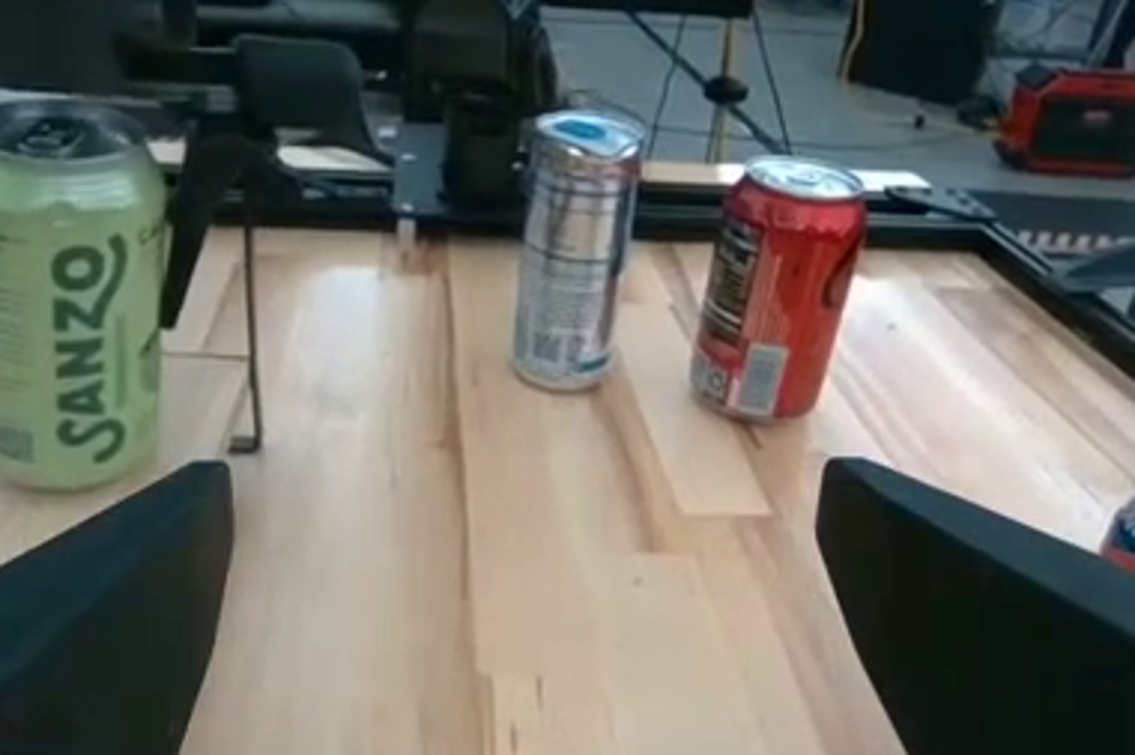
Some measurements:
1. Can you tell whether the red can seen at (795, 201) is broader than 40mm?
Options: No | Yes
Yes
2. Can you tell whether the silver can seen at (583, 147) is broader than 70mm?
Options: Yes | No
No
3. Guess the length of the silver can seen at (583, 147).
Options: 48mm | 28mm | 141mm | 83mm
141mm
